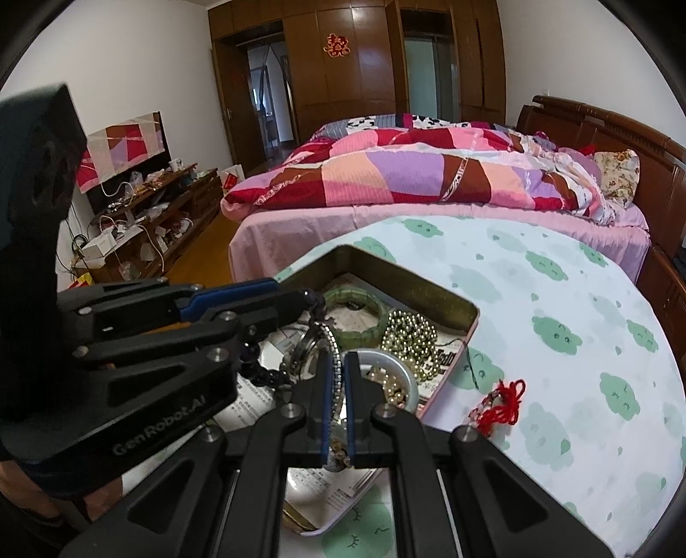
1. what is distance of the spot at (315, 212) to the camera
2.6 ft.
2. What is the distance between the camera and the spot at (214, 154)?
8.2 ft.
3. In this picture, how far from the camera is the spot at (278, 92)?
11.0 ft.
